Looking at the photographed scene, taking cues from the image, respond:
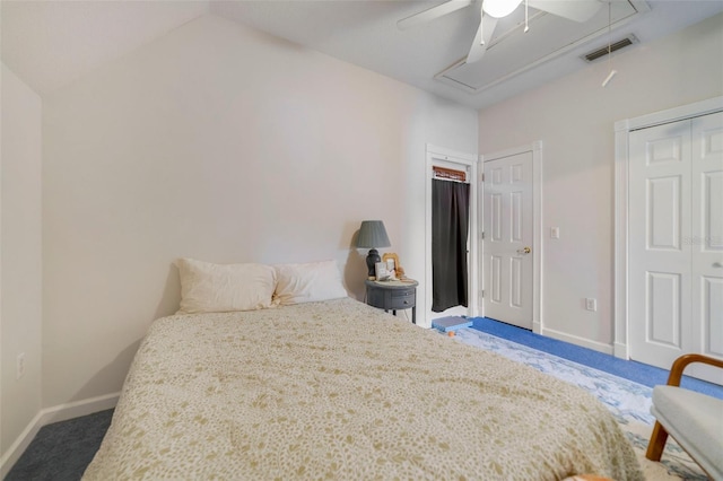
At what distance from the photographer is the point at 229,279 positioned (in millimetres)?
1937

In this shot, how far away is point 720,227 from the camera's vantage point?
2.09 metres

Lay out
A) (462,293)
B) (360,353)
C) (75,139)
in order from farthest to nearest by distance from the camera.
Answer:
(462,293)
(75,139)
(360,353)

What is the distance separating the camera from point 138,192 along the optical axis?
6.17 feet

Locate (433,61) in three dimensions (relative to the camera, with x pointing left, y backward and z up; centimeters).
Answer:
(-68, -267, 170)

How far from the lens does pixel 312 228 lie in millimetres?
2510

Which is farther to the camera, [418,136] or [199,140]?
[418,136]

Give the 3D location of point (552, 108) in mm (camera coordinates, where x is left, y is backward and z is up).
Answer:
(-2045, -3010, 1406)

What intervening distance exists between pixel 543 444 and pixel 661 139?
2946 mm

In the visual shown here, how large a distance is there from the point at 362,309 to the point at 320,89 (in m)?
2.00

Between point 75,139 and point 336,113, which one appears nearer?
point 75,139

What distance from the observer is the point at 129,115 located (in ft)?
6.12

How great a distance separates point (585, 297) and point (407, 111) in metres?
2.65

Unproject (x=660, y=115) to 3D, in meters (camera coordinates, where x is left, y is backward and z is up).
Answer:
(-2.48, -2.33, 1.03)

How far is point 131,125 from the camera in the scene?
73.6 inches

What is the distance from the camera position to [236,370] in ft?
3.60

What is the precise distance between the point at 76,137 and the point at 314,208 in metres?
1.59

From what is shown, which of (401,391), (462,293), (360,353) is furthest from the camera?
(462,293)

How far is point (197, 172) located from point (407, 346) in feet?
6.16

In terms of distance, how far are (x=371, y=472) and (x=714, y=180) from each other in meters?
3.17

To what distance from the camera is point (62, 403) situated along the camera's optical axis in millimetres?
1734

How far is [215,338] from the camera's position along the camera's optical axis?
1414mm

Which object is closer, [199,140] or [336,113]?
[199,140]
